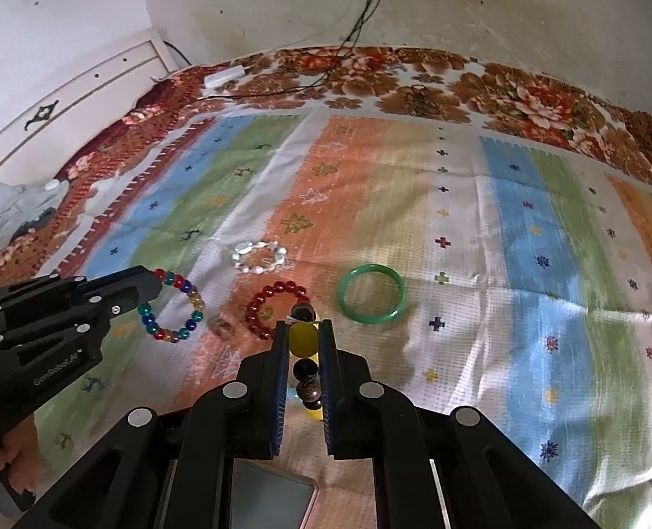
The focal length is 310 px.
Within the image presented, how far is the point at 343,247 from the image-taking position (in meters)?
0.371

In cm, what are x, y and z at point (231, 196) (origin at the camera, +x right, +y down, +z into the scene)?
(-14.8, -10.8, 46.1)

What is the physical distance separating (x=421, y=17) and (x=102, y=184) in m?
0.975

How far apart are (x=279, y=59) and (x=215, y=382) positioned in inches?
38.61

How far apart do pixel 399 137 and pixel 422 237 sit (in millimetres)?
269

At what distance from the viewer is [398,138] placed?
0.538m

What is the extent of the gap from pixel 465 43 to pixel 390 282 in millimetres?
838

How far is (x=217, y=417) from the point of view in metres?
0.065

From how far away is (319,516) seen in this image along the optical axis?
18.3 cm

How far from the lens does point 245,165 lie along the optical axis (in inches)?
20.33

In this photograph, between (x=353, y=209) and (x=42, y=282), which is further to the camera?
(x=353, y=209)

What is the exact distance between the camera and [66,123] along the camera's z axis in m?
0.636

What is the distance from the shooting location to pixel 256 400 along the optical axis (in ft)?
0.247

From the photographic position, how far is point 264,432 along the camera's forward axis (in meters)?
0.066

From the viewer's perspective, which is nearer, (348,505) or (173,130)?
(348,505)

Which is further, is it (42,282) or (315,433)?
(315,433)

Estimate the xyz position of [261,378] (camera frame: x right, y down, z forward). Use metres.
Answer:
(-0.018, 0.033, 0.085)

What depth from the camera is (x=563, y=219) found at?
37.6cm

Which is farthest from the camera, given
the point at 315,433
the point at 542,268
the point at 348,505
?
the point at 542,268

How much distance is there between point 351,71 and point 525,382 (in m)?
0.853

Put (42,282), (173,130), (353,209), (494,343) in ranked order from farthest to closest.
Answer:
(173,130) > (353,209) > (494,343) > (42,282)

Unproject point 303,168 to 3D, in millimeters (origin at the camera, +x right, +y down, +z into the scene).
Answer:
(-36, -160, 495)

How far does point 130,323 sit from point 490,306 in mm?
409
